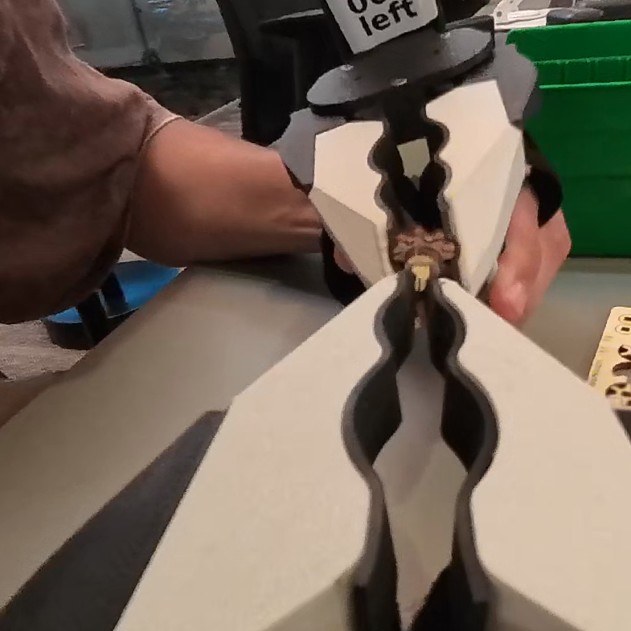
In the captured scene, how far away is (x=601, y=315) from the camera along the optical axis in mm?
313

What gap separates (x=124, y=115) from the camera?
0.43 m

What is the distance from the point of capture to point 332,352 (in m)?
0.11

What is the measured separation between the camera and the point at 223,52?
4331mm

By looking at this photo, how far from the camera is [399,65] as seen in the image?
245mm

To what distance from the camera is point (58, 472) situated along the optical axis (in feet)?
0.97

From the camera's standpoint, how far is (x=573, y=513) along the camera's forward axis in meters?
0.07

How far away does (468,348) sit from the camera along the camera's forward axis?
0.349 feet
